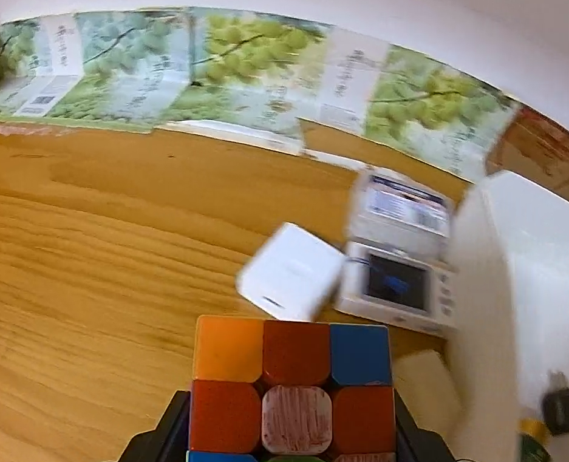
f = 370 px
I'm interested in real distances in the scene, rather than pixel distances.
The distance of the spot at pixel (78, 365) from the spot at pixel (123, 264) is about 8.2cm.
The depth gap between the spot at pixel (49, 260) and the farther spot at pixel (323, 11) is 7.5cm.
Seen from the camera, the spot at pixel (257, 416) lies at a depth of 8.3cm.
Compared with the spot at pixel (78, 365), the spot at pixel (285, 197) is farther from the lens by 11.2cm.
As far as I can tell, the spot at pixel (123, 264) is 25.9cm from the camera.
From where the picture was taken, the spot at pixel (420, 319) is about 24.0cm away.
